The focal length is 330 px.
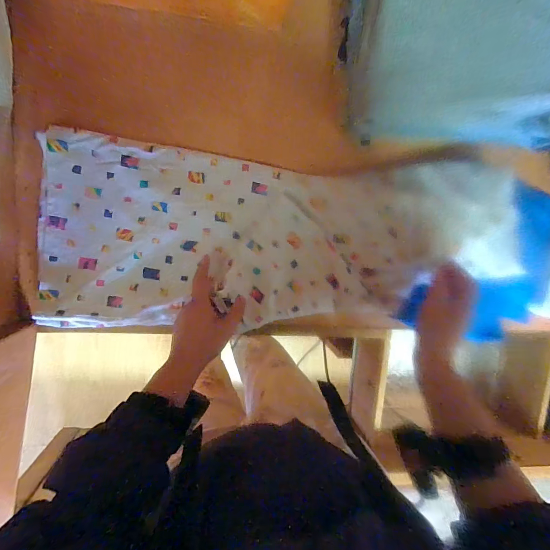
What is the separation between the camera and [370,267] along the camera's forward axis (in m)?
0.465

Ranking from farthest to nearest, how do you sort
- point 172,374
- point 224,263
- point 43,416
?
point 43,416 → point 224,263 → point 172,374

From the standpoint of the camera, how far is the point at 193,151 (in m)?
0.437

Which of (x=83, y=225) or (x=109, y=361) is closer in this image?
(x=83, y=225)

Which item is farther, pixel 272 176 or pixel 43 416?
pixel 43 416

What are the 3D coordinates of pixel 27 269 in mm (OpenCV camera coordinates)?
(-334, -7, 439)

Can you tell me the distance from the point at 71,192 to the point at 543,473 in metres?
1.482

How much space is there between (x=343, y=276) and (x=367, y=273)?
3.5 centimetres

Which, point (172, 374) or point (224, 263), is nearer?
point (172, 374)

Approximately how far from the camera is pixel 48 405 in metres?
1.121

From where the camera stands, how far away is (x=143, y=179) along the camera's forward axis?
0.434 meters

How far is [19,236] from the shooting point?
0.431 meters

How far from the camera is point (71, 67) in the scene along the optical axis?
1.257 feet

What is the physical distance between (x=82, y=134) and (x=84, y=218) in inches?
4.17

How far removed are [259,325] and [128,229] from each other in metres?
0.224

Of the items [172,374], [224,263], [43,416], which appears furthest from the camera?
[43,416]

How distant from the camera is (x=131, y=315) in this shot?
43.7cm

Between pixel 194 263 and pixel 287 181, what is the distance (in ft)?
0.571

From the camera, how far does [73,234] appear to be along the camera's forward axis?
0.433 m

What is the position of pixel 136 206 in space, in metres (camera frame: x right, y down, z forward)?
(-0.188, -0.092, 0.440)

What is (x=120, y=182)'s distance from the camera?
0.431 m

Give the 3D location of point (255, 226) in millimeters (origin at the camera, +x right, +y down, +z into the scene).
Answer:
(-28, -68, 461)

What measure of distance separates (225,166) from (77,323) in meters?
0.296
